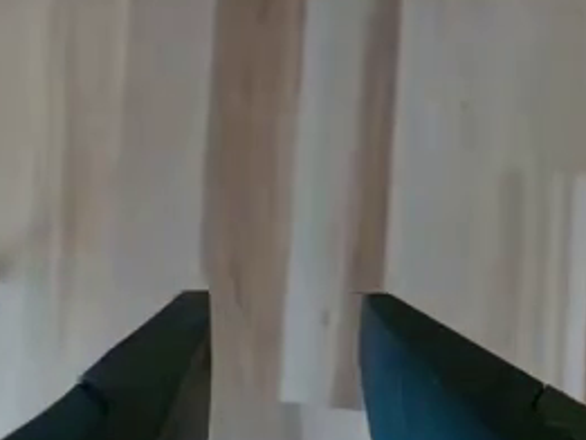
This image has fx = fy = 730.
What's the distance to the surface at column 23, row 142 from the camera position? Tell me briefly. Depth: 14.1 inches.
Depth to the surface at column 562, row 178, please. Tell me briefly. 12.9 inches from the camera.
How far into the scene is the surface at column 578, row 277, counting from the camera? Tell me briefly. Maybe 12.9 inches.
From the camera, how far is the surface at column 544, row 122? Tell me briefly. Estimated at 13.0 inches.
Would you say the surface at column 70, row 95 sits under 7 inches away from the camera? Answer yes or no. No.
